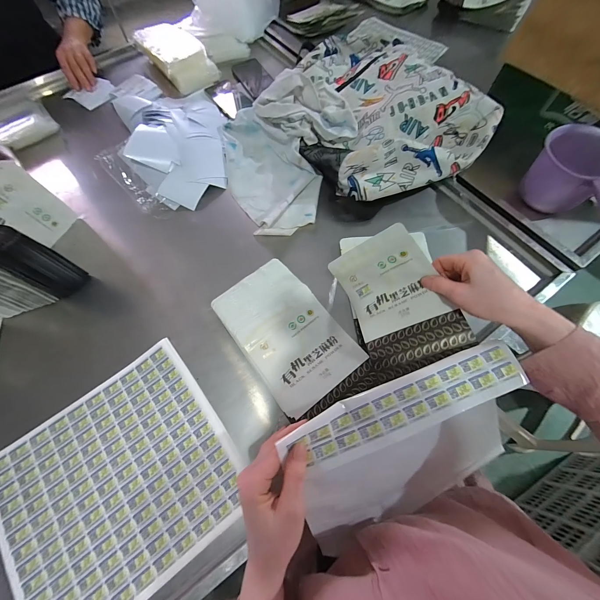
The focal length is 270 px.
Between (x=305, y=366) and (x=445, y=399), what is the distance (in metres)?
0.184

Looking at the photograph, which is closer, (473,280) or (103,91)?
(473,280)

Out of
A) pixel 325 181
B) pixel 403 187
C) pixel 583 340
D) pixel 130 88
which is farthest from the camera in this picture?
pixel 130 88

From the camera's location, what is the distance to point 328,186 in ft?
1.865

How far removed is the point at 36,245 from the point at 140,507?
415 mm

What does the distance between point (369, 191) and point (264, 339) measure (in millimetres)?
335

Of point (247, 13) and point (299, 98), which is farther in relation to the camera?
point (247, 13)

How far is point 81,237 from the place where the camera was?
56.7cm

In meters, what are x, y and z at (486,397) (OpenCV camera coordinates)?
(0.208, 0.108, 0.300)

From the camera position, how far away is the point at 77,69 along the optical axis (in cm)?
71.5

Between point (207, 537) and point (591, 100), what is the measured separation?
96.4 centimetres

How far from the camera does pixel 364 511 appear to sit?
13.79 inches

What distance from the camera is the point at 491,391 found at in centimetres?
30.0

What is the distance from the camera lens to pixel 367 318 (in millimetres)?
428

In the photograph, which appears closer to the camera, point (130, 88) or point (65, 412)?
point (65, 412)

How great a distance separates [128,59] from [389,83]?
0.824m

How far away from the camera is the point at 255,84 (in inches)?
35.20

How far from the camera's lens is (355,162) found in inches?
18.77

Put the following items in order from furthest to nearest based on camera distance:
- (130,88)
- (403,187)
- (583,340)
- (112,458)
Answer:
1. (130,88)
2. (403,187)
3. (112,458)
4. (583,340)

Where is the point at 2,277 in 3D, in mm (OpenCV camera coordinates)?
(-447, -33, 404)

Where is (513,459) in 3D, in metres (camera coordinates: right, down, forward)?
(0.807, 0.603, 1.018)

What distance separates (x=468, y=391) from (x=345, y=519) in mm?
218

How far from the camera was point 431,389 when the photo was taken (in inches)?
12.15
